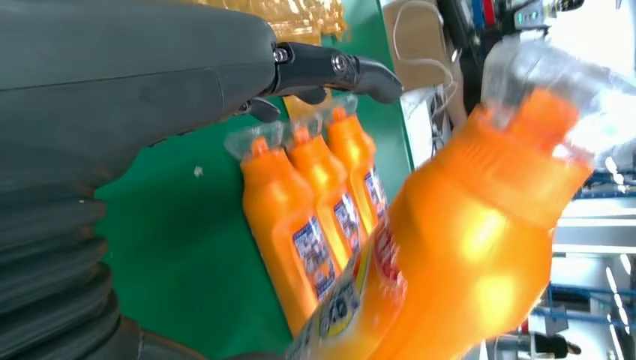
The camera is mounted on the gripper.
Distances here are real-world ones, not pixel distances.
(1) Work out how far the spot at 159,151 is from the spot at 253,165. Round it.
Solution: About 4 inches apart.
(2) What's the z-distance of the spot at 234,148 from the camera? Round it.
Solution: It's roughly 14 inches from the lens.
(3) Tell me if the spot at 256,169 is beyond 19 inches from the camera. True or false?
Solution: false
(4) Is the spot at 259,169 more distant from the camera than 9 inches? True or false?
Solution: true
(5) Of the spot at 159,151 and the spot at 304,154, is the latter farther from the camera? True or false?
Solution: true
